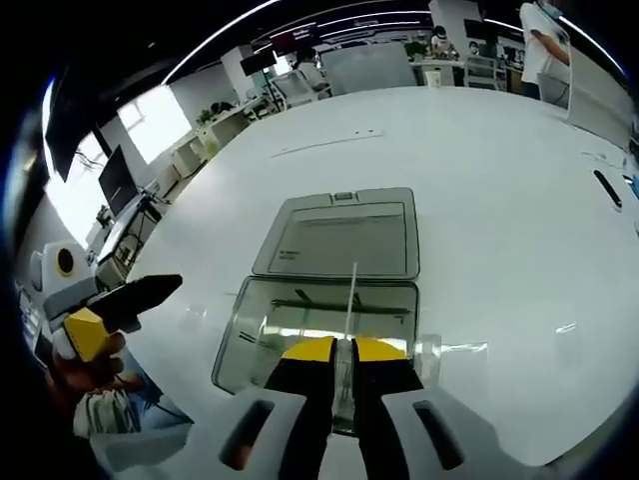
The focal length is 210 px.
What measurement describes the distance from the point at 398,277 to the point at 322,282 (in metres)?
0.07

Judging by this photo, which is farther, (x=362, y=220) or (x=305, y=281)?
(x=362, y=220)

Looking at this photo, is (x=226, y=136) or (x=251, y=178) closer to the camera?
(x=251, y=178)

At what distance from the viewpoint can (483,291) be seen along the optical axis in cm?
16.5

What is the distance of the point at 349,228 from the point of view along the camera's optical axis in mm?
241

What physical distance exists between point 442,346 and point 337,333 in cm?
9.7

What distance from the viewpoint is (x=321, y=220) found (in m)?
0.26

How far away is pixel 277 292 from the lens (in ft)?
0.69

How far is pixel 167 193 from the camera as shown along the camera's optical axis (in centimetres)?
334.6

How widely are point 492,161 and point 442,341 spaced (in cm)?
31.7

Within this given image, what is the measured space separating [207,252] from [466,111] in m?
0.74

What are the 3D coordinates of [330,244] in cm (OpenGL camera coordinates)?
(-0.6, -0.1, -22.7)

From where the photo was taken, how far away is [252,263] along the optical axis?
0.28m

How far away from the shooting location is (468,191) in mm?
249

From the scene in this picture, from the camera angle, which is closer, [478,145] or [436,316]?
[436,316]

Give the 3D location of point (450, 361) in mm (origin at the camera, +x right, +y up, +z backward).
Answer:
(96, -99, -138)

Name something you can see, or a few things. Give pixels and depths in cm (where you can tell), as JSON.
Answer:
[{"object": "white table", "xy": [479, 160], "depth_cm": 28.4}, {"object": "clear plastic box", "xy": [318, 328]}, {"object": "thin clear divider", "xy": [351, 295]}]

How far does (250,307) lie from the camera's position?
7.69 inches
